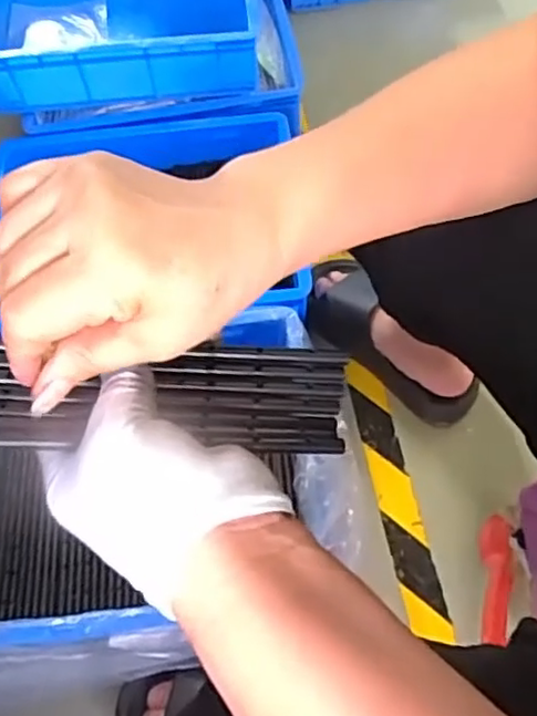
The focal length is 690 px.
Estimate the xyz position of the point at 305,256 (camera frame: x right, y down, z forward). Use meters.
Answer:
(0.016, -0.047, 0.304)

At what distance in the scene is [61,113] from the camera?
0.947 meters

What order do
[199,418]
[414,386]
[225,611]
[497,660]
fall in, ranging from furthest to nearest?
[414,386] > [497,660] > [199,418] > [225,611]

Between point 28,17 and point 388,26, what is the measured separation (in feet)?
2.081

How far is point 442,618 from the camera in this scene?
2.454 feet

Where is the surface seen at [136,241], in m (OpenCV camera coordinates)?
(-0.048, -0.043, 0.247)

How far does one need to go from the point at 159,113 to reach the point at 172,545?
2.636ft

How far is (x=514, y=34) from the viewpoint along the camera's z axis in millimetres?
333

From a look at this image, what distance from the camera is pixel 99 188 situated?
0.827ft

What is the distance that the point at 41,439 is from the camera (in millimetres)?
290

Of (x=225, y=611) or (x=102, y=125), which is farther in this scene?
(x=102, y=125)

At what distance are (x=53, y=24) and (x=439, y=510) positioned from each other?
895mm

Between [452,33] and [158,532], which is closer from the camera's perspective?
[158,532]

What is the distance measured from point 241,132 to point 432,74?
2.087 feet

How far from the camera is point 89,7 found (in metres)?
1.027

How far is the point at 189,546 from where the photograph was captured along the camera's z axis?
252 mm

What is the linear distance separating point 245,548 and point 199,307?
0.089 meters

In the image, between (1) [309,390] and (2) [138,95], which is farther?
(2) [138,95]

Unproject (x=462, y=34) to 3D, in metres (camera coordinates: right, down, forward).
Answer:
(0.360, -0.601, 1.192)

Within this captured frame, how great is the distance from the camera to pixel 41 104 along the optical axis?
93.8 centimetres

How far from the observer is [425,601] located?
756 mm

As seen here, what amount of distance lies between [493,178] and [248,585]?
0.739 ft

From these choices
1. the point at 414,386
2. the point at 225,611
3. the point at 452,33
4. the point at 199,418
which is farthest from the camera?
the point at 452,33
